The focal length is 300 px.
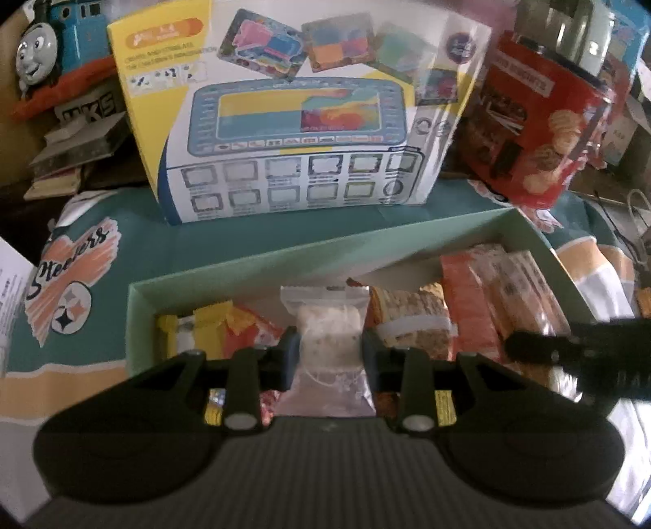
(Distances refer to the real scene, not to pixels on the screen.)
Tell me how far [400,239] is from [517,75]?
27.2cm

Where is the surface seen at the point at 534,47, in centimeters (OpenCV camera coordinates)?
(24.5, -25.6, 22.9)

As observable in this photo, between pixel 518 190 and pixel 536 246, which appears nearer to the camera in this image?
pixel 536 246

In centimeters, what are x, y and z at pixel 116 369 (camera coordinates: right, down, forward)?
(-18.4, 9.4, 20.5)

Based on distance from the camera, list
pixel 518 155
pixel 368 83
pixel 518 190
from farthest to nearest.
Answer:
pixel 518 190
pixel 518 155
pixel 368 83

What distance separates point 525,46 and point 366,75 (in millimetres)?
235

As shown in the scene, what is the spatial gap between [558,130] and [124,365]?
1.744 feet

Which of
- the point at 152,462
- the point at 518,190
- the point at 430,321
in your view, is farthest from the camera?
the point at 518,190

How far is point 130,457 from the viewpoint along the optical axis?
4.1 centimetres

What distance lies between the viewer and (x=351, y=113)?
9.69 inches

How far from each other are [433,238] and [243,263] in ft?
0.57

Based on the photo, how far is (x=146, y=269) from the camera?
0.895 feet

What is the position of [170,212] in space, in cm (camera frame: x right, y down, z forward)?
(-17.2, -5.4, 29.6)

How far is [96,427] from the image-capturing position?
0.05 metres

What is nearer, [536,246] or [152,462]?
[152,462]

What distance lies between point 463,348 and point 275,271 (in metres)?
0.17

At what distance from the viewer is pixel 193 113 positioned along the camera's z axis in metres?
0.21

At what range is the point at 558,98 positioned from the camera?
0.24 m

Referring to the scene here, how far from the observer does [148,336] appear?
0.664 feet

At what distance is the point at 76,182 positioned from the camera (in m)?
0.33

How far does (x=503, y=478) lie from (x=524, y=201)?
0.43m

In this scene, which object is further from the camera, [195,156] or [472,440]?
[195,156]

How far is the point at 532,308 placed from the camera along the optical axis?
0.24 m
